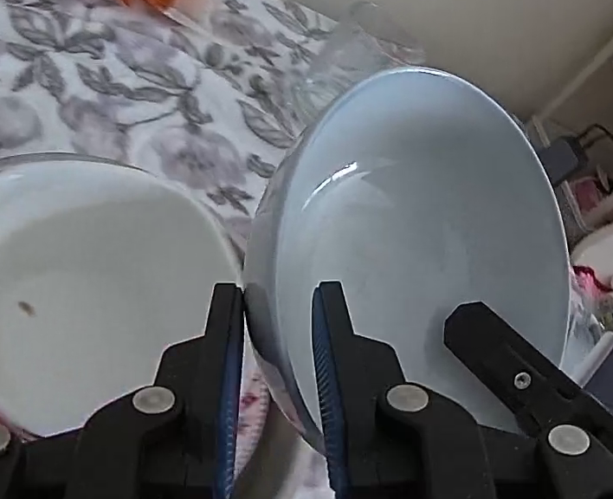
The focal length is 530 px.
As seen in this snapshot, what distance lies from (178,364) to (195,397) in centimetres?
1.0

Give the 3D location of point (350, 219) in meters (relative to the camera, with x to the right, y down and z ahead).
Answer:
(0.013, -0.009, 0.164)

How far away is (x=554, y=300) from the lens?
16.3cm

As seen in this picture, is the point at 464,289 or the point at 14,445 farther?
the point at 464,289

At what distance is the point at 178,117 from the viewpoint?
402mm

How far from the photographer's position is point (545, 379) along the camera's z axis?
0.124 meters

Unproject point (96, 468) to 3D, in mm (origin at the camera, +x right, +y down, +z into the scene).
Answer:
(-28, 31, 65)

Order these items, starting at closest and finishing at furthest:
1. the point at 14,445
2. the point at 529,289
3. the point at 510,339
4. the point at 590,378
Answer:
the point at 14,445 < the point at 510,339 < the point at 529,289 < the point at 590,378

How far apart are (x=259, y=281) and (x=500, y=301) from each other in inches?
3.66

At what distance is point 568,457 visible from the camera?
0.226ft

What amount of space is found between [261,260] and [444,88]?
0.264 ft

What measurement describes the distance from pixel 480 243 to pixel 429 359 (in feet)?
0.139

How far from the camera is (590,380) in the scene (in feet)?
1.502

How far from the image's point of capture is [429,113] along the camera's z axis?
0.522 ft

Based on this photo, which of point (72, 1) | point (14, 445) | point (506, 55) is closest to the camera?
point (14, 445)

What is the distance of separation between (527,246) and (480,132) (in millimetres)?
42

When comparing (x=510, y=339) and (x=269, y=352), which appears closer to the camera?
(x=269, y=352)

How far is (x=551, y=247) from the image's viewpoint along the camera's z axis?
6.53 inches

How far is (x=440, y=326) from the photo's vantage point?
6.79 inches

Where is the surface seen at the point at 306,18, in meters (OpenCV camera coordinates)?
(0.003, -0.267, 0.577)

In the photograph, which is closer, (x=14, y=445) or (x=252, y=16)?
(x=14, y=445)

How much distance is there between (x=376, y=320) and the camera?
0.167 metres

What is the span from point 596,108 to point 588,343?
420 millimetres
